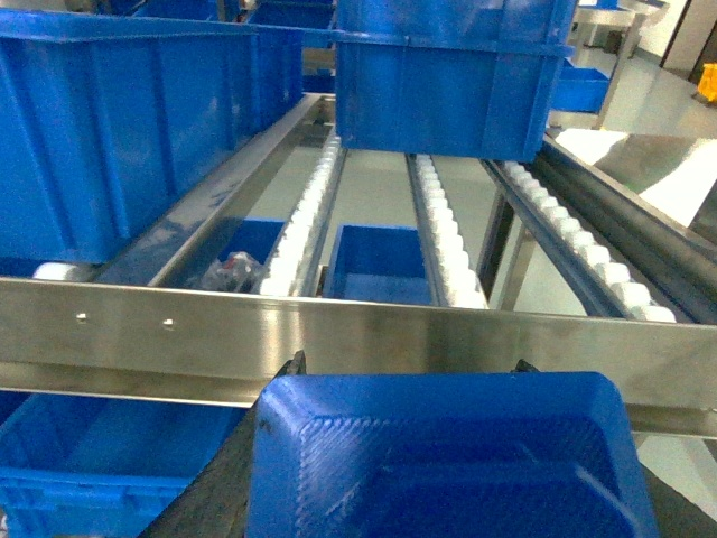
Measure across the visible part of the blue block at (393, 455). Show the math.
True size: about 5.7 cm
Endpoints: (254, 455), (636, 455)
Size in the image = 636 - 254 = 382 px
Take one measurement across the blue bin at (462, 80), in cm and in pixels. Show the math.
True size: about 31.8 cm
Endpoints: (336, 80), (556, 80)
Size in the image = 556 - 336 = 220 px
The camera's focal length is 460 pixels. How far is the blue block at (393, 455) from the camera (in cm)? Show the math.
Distance from the camera = focal length * true size / size in the image = 460 * 5.7 / 382 = 6.9 cm
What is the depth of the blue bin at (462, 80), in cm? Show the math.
Distance from the camera = focal length * true size / size in the image = 460 * 31.8 / 220 = 66.5 cm
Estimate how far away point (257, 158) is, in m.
0.570
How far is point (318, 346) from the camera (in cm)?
29.2
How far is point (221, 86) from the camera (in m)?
0.561
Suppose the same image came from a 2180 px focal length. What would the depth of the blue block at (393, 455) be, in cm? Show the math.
Distance from the camera = focal length * true size / size in the image = 2180 * 5.7 / 382 = 32.5 cm
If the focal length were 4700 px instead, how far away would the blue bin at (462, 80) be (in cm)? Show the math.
Distance from the camera = focal length * true size / size in the image = 4700 * 31.8 / 220 = 679.4 cm
